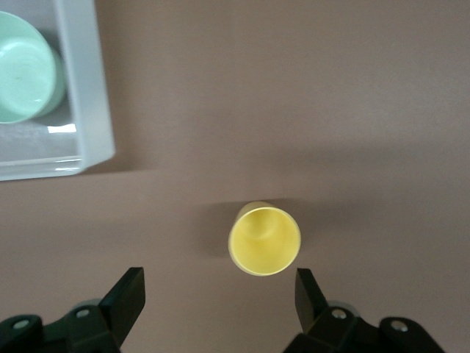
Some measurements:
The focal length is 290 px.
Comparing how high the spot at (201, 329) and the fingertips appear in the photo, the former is lower.
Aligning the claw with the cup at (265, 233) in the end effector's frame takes 0.05m right and 0.03m down.
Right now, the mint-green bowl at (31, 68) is 0.38m from the gripper tips.
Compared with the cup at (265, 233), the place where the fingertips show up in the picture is lower.
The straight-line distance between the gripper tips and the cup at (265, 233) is 0.23m.
